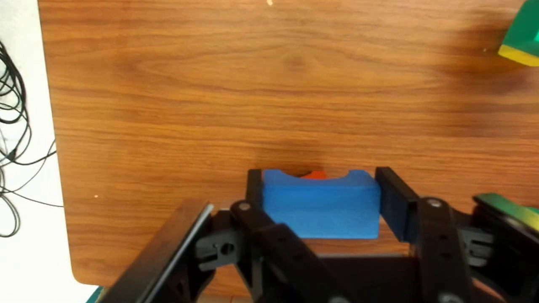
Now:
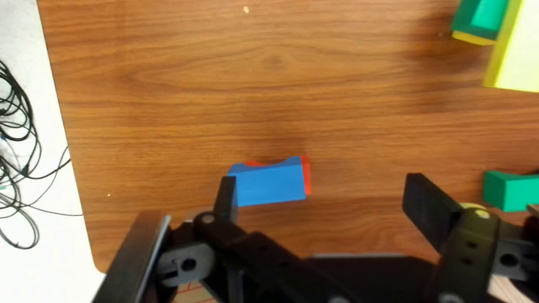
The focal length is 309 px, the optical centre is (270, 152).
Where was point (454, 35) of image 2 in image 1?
[500, 52]
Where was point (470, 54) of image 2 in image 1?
[515, 75]
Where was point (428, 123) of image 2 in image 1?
[460, 148]
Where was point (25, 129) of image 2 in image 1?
[16, 112]
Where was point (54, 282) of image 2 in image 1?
[31, 273]
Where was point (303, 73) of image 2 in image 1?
[327, 79]
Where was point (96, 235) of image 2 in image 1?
[77, 239]
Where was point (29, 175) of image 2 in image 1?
[16, 160]
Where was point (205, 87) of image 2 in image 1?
[216, 85]
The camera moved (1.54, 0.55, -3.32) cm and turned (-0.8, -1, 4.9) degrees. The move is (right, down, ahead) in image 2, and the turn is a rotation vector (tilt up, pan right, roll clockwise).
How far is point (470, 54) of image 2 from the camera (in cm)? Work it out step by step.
In image 1: (515, 75)
Lens distortion: small
With the camera's turn undone = (515, 75) rotated by (0.8, 1, -4.9) degrees = (517, 48)
Parallax in x = 517 - 470 = 47 px
Pixels from centre = 517 - 270 = 247 px
Depth = (focal length * move right - pixels from centre * move ahead) / parallax = (309 * 1.54 - 247 * (-3.32)) / 47 = (475.86 - (-820.04)) / 47 = 1295.9 / 47 = 27.6 cm
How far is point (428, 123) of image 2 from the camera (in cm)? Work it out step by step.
In image 1: (460, 148)
Lens distortion: small
With the camera's turn undone = (460, 148) rotated by (0.8, 1, -4.9) degrees = (466, 127)
Parallax in x = 466 - 428 = 38 px
Pixels from centre = 466 - 270 = 196 px
Depth = (focal length * move right - pixels from centre * move ahead) / parallax = (309 * 1.54 - 196 * (-3.32)) / 38 = (475.86 - (-650.72)) / 38 = 1126.58 / 38 = 29.6 cm
